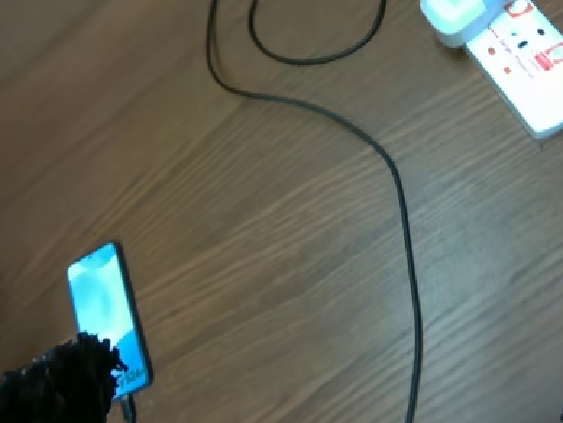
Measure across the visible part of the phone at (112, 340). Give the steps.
True span ≈ 15.6 cm
Edge pixels: (91, 252), (126, 395)
Span in the image = √((126 − 91)² + (395 − 252)²) = 147 px
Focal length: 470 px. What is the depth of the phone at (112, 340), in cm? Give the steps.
Depth = focal length × true span / span in the image = 470 × 15.6 / 147 = 49.9 cm
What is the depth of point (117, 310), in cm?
49.0
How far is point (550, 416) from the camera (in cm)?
34.7
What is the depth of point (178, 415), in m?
0.453
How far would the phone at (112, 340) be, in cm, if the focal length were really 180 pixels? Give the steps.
Depth = focal length × true span / span in the image = 180 × 15.6 / 147 = 19.1 cm
